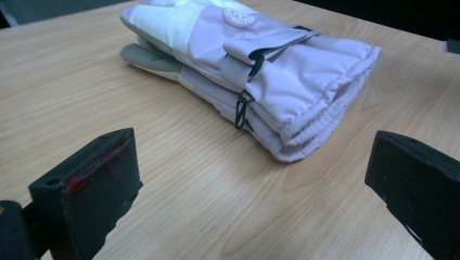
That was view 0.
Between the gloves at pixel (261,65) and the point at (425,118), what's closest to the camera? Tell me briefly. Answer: The closer one is the gloves at pixel (261,65).
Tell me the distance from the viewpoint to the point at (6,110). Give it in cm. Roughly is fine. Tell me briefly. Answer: The point at (6,110) sits about 22cm away.
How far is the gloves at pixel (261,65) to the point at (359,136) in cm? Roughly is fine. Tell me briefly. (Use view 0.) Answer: Estimated: 11cm.
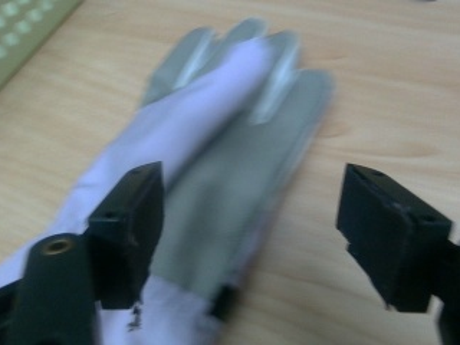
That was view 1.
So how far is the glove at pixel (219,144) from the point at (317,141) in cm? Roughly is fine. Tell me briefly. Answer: It comes to 7cm.
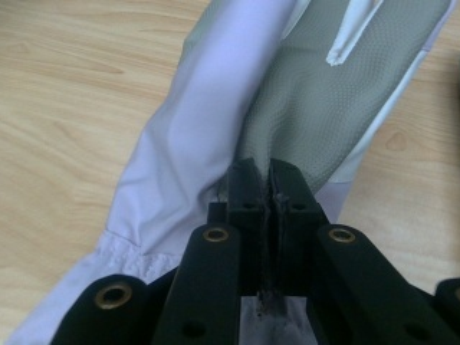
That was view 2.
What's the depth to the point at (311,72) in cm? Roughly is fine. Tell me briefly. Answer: Its depth is about 12cm.
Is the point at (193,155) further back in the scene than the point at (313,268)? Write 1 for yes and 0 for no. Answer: 1
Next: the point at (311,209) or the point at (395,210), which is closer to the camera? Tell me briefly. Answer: It's the point at (311,209).
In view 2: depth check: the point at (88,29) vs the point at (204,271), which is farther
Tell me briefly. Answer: I think the point at (88,29).
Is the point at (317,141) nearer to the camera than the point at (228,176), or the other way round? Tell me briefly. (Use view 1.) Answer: Should be the point at (228,176).
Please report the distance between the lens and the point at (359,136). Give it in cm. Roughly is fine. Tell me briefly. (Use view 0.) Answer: Around 20cm.
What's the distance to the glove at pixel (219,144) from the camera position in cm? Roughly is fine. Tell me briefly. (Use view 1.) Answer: The glove at pixel (219,144) sits about 17cm away.
